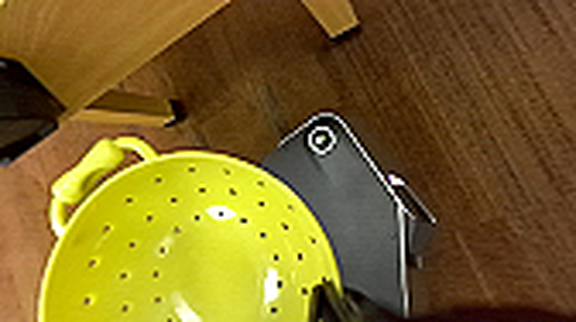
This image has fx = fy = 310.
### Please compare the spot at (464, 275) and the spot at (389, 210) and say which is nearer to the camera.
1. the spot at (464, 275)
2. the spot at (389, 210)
2

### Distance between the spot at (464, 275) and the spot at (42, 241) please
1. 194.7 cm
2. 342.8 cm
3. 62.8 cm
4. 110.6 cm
1

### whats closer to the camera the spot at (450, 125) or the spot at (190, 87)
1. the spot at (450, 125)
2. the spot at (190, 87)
1

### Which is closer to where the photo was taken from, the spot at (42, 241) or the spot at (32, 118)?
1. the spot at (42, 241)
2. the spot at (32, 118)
2

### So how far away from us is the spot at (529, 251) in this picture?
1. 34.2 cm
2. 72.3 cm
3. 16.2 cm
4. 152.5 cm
2

